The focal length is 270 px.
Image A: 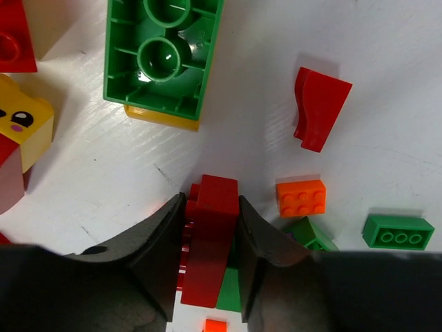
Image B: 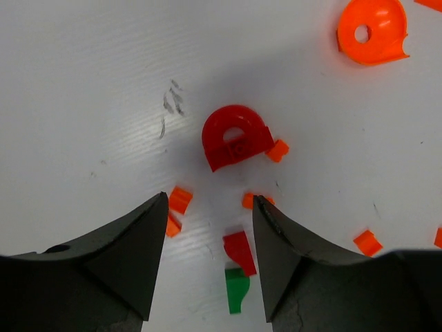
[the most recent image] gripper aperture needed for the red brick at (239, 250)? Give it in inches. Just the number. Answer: 0.7
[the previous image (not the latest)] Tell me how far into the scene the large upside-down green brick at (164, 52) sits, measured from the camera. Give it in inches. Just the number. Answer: 3.5
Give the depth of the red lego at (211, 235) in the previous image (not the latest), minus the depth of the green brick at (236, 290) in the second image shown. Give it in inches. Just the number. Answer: -3.7
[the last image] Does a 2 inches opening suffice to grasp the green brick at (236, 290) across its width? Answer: yes
